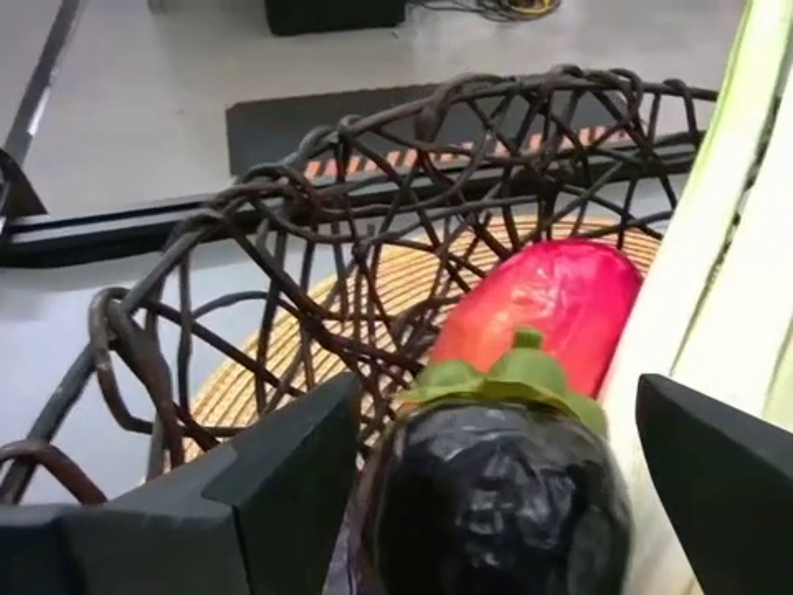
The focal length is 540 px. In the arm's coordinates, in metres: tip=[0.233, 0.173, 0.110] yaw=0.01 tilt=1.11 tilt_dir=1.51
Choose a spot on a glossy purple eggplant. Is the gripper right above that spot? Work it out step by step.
Glossy purple eggplant: pixel (489, 506)
Where the gripper would land: (495, 413)
Offset right in the picture ≈ -0.002 m
Offset up in the picture ≈ -0.020 m
Picture right, in the arm's axes = (cos(yaw), sin(yaw)) = (cos(0.01), sin(0.01)) = (1.000, 0.010)
Picture up, in the arm's axes = (-sin(yaw), cos(yaw)) = (-0.010, 1.000)
Move = offset right × picture right + offset up × picture up = -0.002 × (1.000, 0.010) + (-0.020) × (-0.010, 1.000) = (-0.002, -0.020) m
New position = tip + move = (0.233, 0.173) + (-0.002, -0.020) = (0.231, 0.153) m
Distance to move = √((-0.002)² + (-0.020)²) = 0.02010 m
Lined up (within 0.02 m)? 0.02010 ≥ 0.02, so no
